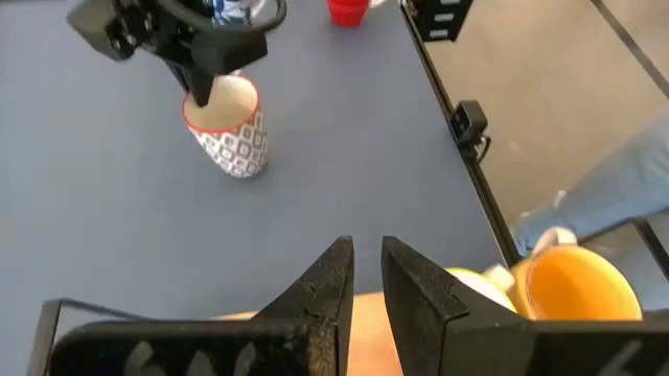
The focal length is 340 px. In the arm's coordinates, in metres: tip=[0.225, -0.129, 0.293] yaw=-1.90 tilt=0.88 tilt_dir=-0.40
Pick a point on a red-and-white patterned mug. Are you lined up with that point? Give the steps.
Red-and-white patterned mug: pixel (240, 131)
Going straight down, the gripper lands at: (324, 347)
Offset right in the picture ≈ -0.102 m
Offset up in the picture ≈ 0.206 m
Picture right, in the arm's axes = (cos(yaw), sin(yaw)) = (cos(-1.90), sin(-1.90)) = (-0.323, -0.946)
Picture up, in the arm's axes = (-sin(yaw), cos(yaw)) = (0.946, -0.323)
Move = offset right * picture right + offset up * picture up = -0.102 * (-0.323, -0.946) + 0.206 * (0.946, -0.323) = (0.228, 0.030) m
Target = tip + move = (0.225, -0.129) + (0.228, 0.030) = (0.453, -0.099) m
Distance to move = sqrt(0.228^2 + 0.030^2) = 0.230 m
Lined up (within 0.02 m)? 0.230 >= 0.02, so no
